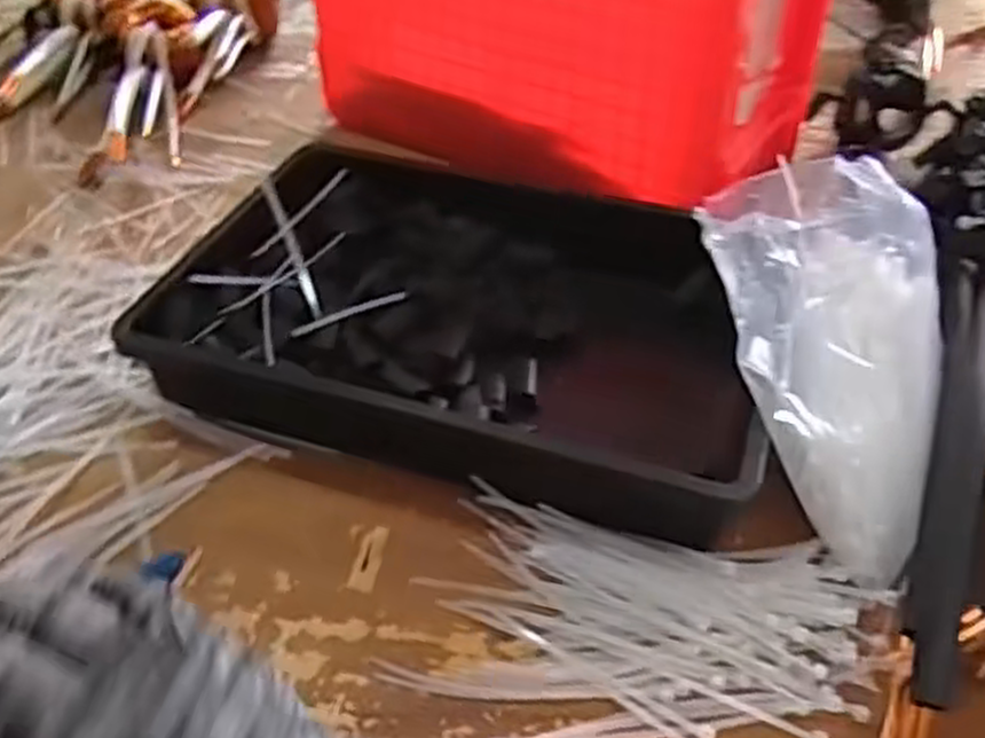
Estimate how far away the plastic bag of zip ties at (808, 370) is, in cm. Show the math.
Endpoints: (775, 168), (895, 584)
Physical size: about 23.5 cm
Apparent size = sqrt((895 - 775)^2 + (584 - 168)^2) = 433 px
Focal length: about 910 px
Distance from the camera = focal length * physical size / apparent size = 910 * 23.5 / 433 = 49.4 cm
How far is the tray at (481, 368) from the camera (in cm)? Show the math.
Endpoints: (124, 311), (761, 488)
Physical size: about 43.3 cm
Apparent size = sqrt((761 - 124)^2 + (488 - 311)^2) = 661 px
Distance from the camera = focal length * physical size / apparent size = 910 * 43.3 / 661 = 59.6 cm
